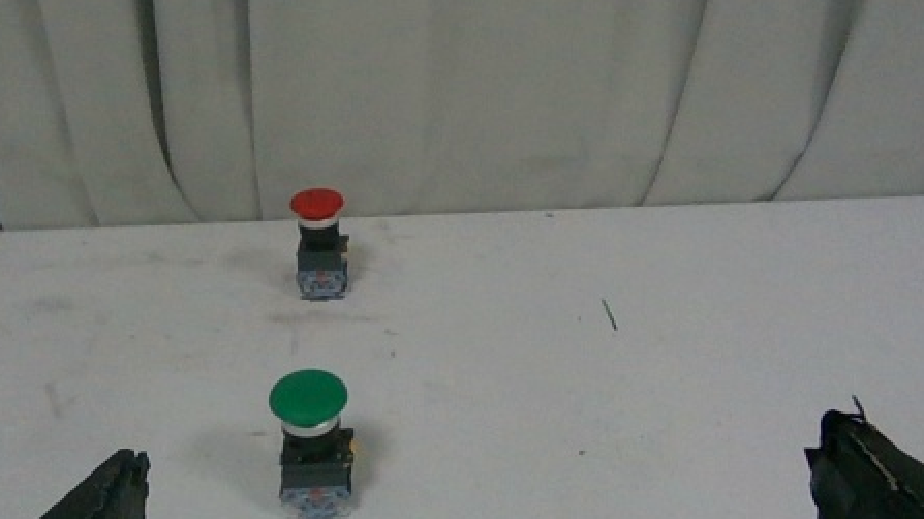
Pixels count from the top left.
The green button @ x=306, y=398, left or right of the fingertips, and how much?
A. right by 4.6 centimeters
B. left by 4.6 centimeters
B
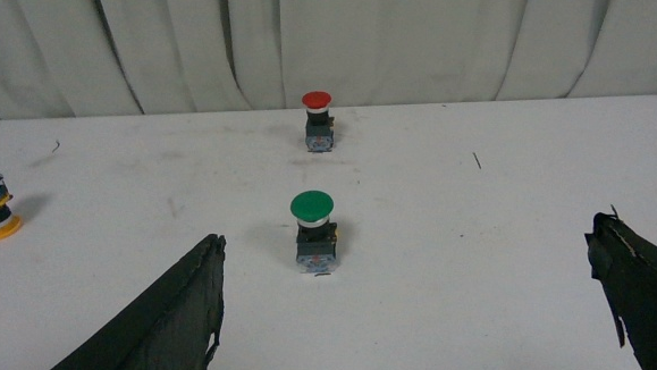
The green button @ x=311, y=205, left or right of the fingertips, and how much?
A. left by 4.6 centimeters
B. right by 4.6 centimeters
A
